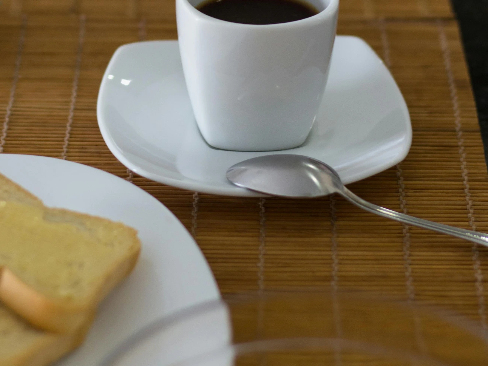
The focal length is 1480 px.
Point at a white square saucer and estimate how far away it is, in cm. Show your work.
Position in the image: (199, 167)
Opposite edges: (98, 119), (409, 119)
Apparent size = 409 - 98 = 311 px
Actual size: about 11.8 cm
Depth = focal length * actual size / apparent size = 1480 * 11.8 / 311 = 56.2 cm
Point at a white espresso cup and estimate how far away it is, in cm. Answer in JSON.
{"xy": [255, 56], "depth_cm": 52.9}
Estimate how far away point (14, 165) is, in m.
0.536
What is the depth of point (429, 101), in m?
0.597
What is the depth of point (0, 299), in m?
0.482
